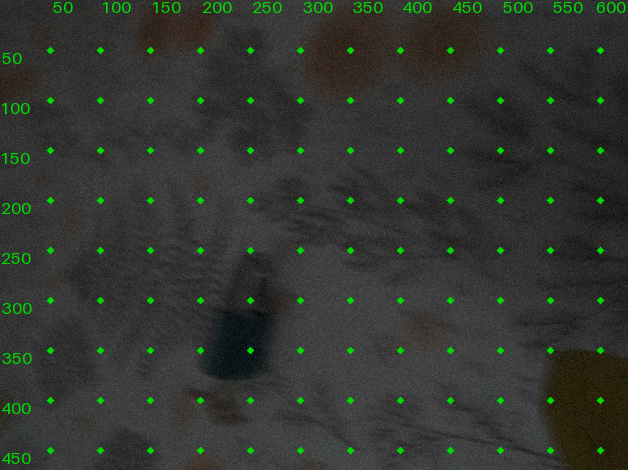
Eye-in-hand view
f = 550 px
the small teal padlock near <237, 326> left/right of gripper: left
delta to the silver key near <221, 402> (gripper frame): 18 millimeters to the left; 98 millimeters down; 84 millimeters forward
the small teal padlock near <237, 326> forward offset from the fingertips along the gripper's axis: 92 millimeters
